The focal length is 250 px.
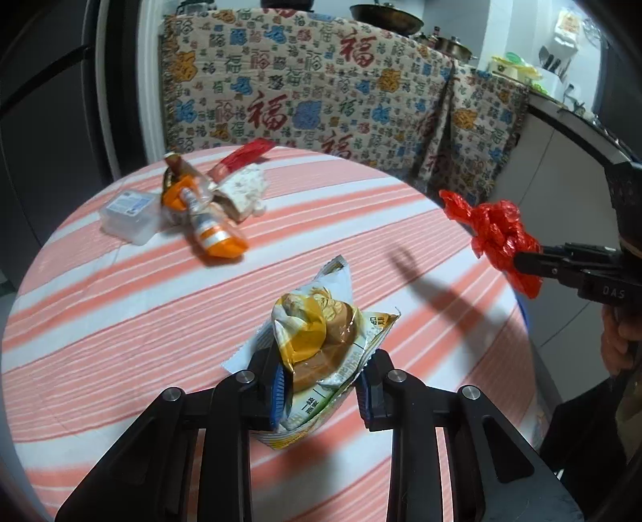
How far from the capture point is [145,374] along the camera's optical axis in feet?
0.448

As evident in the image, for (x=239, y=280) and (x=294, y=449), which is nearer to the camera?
(x=294, y=449)

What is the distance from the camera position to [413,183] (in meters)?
0.930

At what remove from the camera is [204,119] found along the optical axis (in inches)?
20.60

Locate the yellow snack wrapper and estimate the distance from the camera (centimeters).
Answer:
(321, 341), 8.7 centimeters

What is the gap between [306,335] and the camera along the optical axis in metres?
0.087

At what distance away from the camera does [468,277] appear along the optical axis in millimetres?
259

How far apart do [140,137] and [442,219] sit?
2.291 feet

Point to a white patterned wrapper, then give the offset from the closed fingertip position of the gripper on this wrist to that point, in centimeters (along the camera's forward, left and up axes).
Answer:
(244,190), offset (12.2, 8.1, 11.7)

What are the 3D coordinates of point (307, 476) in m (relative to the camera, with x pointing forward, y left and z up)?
(0.113, 0.008, -0.130)

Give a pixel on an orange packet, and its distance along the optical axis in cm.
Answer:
[217,236], 20.2 cm

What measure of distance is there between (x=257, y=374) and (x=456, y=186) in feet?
3.125

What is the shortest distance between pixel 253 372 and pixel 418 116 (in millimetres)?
948

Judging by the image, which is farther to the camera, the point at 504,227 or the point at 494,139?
the point at 494,139

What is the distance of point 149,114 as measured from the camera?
1.350 feet

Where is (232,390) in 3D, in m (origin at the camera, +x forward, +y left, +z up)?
(0.069, 0.028, -0.040)

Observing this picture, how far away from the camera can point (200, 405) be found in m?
0.066

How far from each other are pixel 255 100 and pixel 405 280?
59.9 centimetres

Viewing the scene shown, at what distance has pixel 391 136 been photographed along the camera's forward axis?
30.44 inches

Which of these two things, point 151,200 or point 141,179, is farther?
point 141,179

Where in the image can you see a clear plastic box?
(131, 217)

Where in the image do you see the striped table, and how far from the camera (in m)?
(120, 321), 0.158 m
